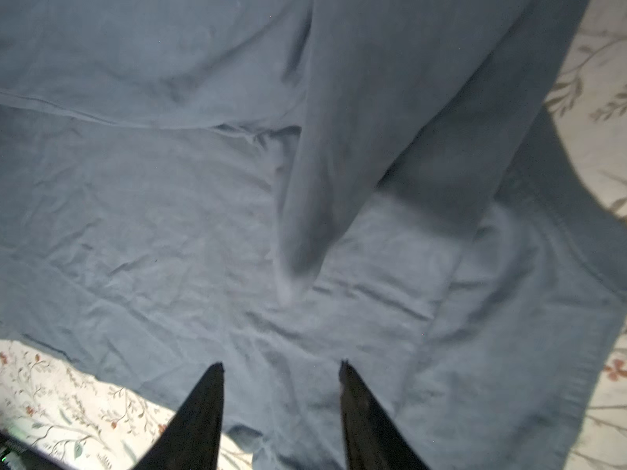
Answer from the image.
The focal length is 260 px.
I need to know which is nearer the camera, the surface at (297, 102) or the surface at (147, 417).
The surface at (297, 102).

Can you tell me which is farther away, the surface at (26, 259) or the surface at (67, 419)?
The surface at (67, 419).

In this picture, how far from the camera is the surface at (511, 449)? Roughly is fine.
7 in.

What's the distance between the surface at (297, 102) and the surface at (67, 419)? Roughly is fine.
18 in.

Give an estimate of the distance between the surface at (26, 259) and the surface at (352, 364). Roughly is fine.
14 in.

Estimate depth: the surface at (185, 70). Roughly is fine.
7 in.

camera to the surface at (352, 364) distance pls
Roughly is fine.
8 in.

